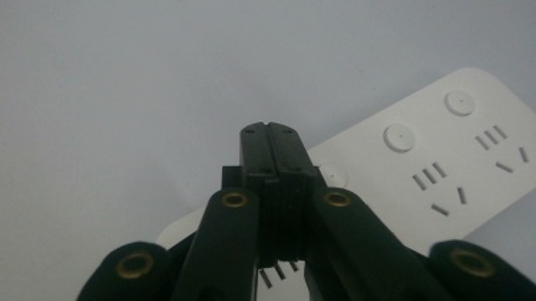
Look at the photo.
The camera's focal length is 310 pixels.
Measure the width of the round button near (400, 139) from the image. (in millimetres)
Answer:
I'd say 14 millimetres.
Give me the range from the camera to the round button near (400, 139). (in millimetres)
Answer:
It's about 150 millimetres away.
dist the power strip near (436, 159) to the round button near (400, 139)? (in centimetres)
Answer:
About 1.9 centimetres.
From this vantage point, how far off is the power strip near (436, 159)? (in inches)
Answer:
Depth: 5.8 inches.
